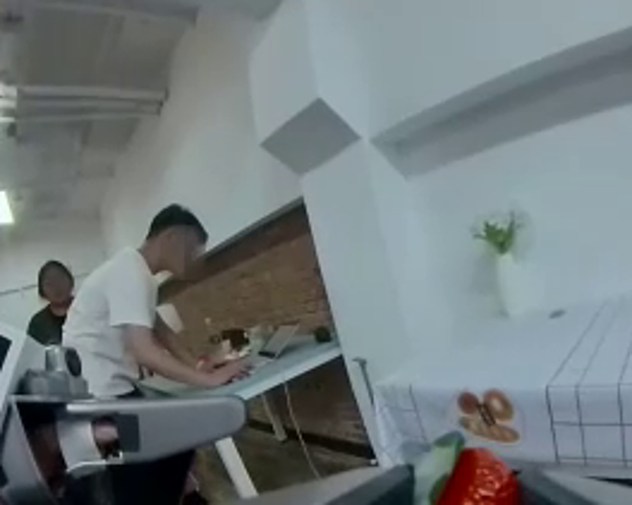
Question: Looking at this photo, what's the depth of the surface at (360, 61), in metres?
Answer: about 1.283m

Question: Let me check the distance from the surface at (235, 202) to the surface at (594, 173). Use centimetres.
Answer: about 183.9cm

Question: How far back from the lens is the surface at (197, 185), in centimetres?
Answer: about 259.1cm

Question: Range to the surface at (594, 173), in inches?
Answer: about 31.8in

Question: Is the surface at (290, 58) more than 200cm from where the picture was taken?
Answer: nope

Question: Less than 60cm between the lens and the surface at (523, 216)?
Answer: nope

